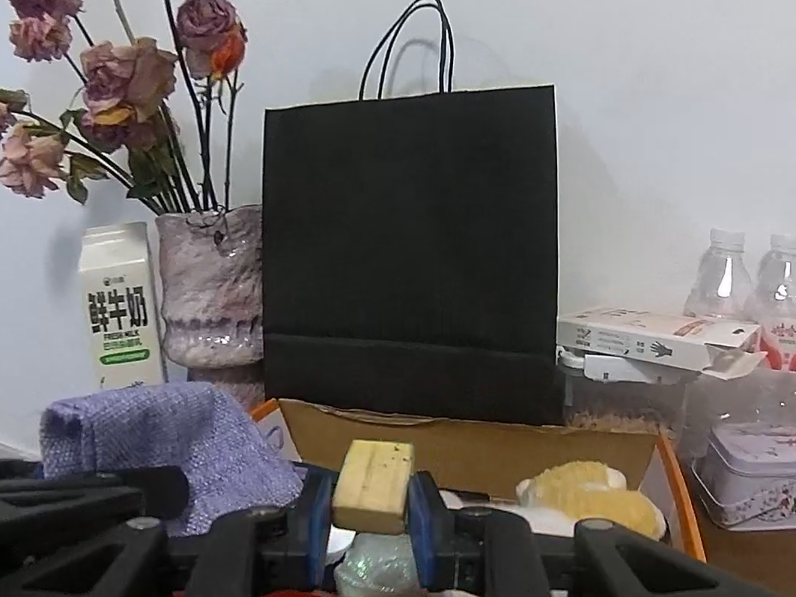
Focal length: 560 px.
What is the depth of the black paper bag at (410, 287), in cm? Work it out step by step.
True span ≈ 25.6 cm
Edge pixels: (406, 97), (414, 414)
Apparent span = √((414 − 406)² + (414 − 97)²) = 317 px
Depth = focal length × true span ÷ apparent span = 560 × 25.6 ÷ 317 = 45.2 cm
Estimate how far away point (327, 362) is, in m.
0.476
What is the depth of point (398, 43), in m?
0.494
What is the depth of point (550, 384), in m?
0.407
